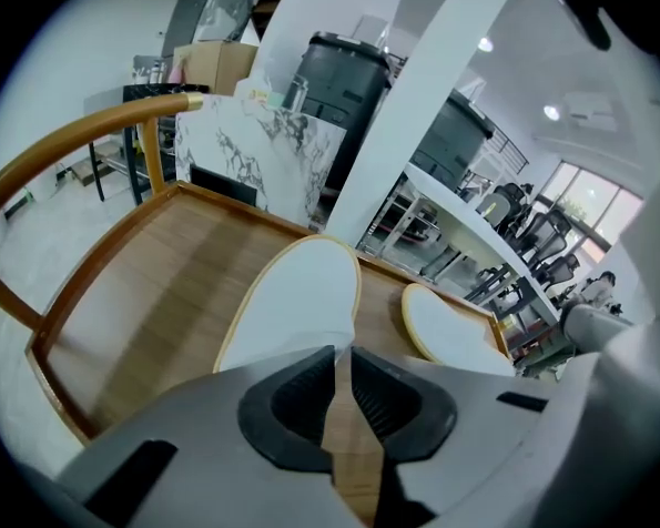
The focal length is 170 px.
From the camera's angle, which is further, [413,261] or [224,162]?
[413,261]

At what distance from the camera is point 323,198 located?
3.666 feet

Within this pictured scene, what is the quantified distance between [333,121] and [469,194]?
4.752ft

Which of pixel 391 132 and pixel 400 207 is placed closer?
pixel 391 132

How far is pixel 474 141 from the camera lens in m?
0.67

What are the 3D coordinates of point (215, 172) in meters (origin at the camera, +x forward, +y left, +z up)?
(0.403, 0.333, 0.265)

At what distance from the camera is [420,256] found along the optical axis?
47.79 inches

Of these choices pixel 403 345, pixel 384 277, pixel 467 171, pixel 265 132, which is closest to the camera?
pixel 403 345

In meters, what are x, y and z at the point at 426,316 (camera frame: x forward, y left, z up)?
(0.188, -0.123, -0.068)

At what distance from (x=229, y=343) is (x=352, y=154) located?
116.2 centimetres

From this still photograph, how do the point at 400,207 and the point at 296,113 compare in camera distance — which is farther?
the point at 400,207

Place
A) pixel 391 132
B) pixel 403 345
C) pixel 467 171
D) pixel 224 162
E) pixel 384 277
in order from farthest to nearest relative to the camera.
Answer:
pixel 467 171 → pixel 391 132 → pixel 224 162 → pixel 384 277 → pixel 403 345

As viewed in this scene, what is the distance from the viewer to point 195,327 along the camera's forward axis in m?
0.12

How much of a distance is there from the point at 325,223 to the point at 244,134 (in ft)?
2.27

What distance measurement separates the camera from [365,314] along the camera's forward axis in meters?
0.18

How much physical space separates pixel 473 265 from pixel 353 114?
203.9 centimetres

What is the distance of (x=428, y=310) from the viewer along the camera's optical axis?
19.6 centimetres

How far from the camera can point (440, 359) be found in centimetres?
16.0

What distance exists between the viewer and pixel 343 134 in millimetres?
602

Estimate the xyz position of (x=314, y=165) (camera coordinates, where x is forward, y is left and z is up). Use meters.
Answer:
(0.487, 0.052, 0.311)

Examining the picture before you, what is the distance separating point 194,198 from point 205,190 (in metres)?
0.02

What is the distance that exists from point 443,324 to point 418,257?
1135 mm

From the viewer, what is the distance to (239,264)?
0.17 meters
